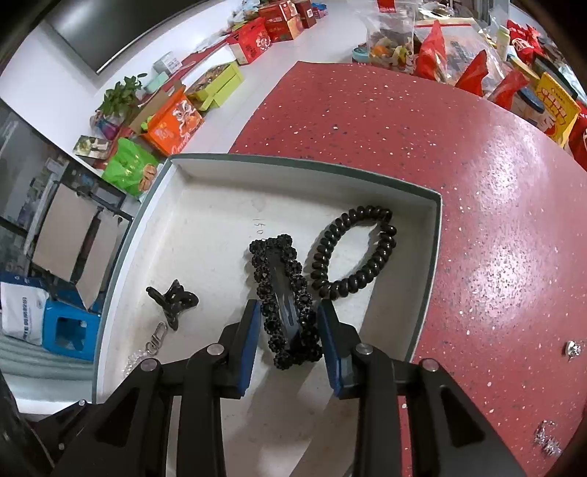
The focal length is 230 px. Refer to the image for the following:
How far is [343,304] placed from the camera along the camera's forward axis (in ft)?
0.41

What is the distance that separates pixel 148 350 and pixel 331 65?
36.9cm

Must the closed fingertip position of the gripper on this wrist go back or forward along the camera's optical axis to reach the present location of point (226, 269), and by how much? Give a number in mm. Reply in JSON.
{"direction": "forward", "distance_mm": 24}

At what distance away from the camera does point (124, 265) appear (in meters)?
0.15

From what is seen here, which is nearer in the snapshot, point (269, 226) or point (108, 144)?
point (269, 226)

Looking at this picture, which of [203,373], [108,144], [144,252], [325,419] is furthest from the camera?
[108,144]

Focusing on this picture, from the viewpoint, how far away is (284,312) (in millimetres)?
125

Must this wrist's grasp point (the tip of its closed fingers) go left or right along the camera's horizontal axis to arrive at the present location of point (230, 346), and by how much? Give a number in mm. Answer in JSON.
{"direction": "left", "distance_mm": 23}

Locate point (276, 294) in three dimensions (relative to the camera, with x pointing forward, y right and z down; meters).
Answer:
(0.129, -0.007, 0.026)

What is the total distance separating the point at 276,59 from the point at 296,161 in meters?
1.82

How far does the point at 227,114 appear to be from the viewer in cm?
113.6

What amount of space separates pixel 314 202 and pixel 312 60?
1649 mm

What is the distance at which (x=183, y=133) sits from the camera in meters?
1.09

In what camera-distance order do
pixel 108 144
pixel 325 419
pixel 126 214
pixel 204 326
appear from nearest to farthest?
pixel 325 419
pixel 204 326
pixel 126 214
pixel 108 144

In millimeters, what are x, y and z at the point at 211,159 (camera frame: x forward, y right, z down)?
(153, -57, -68)

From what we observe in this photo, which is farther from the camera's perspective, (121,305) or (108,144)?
(108,144)

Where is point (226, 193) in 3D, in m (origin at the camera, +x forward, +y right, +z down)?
(0.175, -0.050, -0.047)

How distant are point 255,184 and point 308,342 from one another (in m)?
0.12

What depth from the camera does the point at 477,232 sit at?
117 mm

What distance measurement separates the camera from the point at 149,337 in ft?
0.51

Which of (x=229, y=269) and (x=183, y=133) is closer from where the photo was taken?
(x=229, y=269)

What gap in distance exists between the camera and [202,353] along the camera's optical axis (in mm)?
73

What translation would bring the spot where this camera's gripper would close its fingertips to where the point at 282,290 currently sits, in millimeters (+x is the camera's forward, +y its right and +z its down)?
(1, -4, -13)

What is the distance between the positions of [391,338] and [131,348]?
0.694 ft

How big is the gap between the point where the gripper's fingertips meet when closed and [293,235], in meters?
0.05

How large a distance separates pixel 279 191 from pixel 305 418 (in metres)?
0.15

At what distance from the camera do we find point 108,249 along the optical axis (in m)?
0.70
